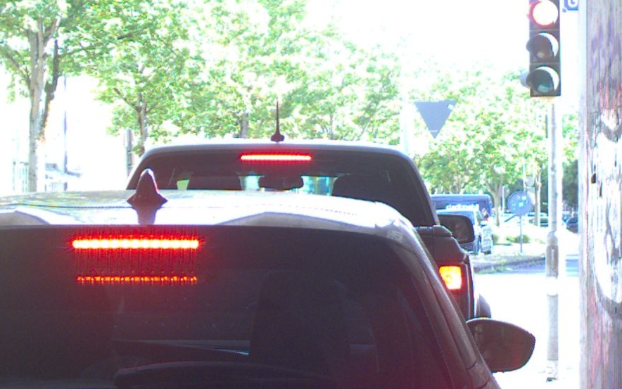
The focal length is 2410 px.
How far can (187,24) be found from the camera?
206 feet

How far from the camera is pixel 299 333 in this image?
15.3ft

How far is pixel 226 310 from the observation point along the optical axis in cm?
470

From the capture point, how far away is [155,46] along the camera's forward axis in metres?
62.9

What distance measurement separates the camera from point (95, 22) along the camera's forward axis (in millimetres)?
59214

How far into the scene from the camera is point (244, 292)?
4802mm

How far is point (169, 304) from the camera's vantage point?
4766 mm

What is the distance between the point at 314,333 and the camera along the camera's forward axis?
187 inches

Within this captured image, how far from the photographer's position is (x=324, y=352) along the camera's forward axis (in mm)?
4489
